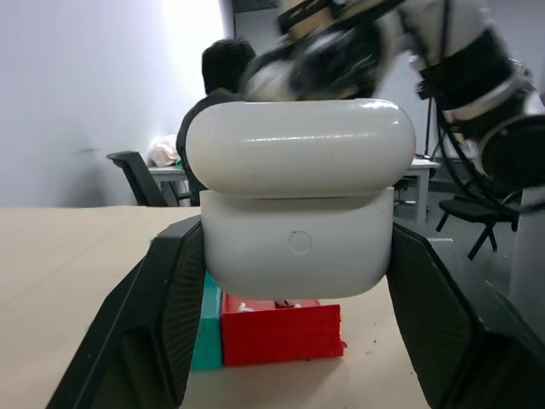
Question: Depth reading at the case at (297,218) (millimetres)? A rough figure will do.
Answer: 83

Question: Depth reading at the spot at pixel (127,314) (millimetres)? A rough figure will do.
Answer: 61

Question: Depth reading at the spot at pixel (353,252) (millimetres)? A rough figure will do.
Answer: 83

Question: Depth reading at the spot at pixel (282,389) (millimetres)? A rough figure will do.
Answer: 192

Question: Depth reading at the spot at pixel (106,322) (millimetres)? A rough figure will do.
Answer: 61

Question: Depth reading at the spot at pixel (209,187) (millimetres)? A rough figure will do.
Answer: 83

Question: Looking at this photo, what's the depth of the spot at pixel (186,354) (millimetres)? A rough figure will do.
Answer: 72

